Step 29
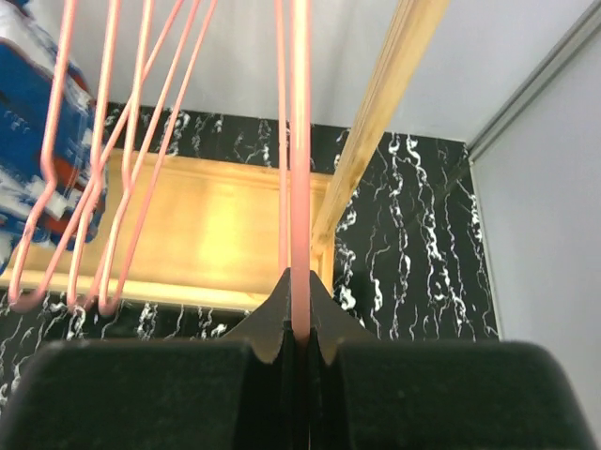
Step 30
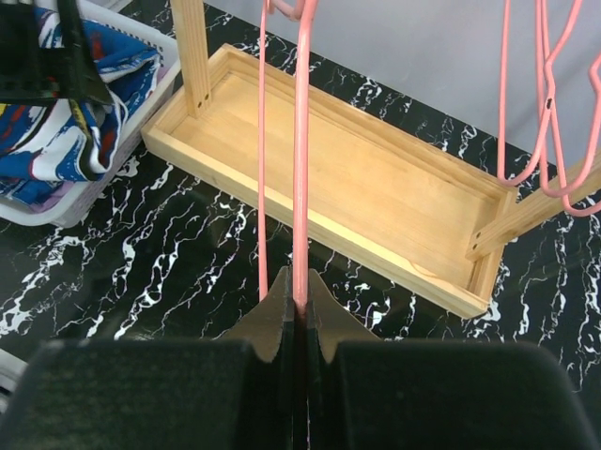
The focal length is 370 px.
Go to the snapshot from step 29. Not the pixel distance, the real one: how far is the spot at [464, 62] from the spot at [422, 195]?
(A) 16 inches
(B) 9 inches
(B) 9 inches

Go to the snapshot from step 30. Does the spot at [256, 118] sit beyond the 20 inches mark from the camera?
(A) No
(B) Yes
(B) Yes

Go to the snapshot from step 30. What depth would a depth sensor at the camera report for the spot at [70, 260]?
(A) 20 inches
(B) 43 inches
(A) 20 inches

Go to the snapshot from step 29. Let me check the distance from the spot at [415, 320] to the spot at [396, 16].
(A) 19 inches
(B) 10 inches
(A) 19 inches

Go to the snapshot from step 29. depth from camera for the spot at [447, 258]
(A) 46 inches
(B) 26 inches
(B) 26 inches

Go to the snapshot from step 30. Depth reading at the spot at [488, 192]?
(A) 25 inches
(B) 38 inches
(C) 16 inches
(A) 25 inches

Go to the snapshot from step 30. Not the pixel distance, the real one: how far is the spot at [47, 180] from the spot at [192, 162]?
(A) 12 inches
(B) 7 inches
(B) 7 inches

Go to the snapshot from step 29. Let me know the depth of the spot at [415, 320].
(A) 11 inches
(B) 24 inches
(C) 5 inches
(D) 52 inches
(B) 24 inches

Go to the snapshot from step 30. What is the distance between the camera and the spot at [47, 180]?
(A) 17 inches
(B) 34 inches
(A) 17 inches

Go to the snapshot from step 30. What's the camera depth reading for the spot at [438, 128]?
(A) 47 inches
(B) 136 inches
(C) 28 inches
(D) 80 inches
(C) 28 inches

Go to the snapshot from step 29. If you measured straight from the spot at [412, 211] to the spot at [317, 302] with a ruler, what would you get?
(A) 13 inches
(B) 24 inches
(B) 24 inches

